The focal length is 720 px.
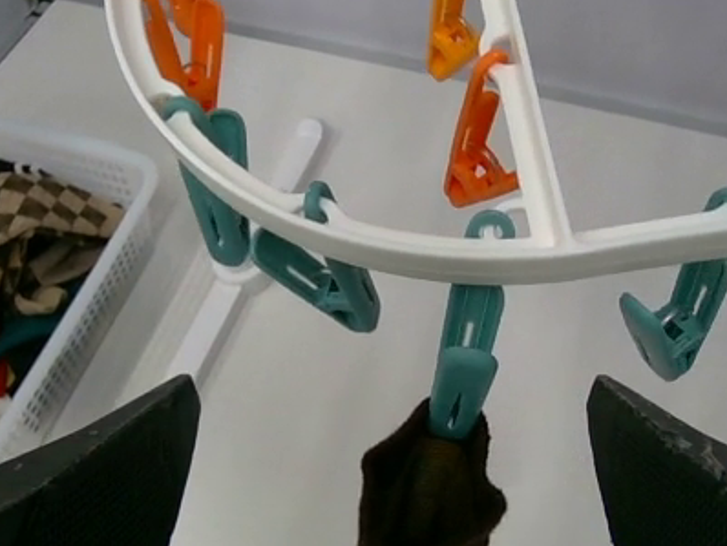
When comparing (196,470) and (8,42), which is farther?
(8,42)

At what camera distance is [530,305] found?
66.0 centimetres

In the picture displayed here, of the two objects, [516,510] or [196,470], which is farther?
[196,470]

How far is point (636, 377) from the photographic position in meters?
0.61

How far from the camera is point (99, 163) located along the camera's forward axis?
689 millimetres

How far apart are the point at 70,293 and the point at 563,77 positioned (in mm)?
554

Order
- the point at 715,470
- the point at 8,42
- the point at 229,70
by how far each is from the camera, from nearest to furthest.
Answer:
the point at 715,470 < the point at 229,70 < the point at 8,42

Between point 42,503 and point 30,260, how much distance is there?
0.61 m

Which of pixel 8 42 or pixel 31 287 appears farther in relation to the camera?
pixel 8 42

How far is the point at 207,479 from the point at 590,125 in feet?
1.73

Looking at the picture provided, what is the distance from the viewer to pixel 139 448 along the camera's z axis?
0.381ft

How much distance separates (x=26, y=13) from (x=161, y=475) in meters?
1.06

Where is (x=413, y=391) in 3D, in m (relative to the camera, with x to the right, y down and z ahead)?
(0.045, 0.105, 0.629)

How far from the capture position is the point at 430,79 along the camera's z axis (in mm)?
825

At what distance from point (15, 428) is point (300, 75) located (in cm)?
49.7

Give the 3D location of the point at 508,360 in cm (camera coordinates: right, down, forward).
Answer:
(13.0, 7.9, 63.4)

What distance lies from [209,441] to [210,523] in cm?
7.1

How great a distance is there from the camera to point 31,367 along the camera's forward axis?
620 millimetres

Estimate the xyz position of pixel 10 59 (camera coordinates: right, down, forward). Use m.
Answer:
(-0.441, -0.267, 0.923)

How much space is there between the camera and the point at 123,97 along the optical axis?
866 mm

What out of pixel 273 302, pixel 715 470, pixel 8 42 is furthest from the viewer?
pixel 8 42

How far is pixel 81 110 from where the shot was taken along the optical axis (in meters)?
0.86

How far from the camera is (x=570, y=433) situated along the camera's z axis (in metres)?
0.59
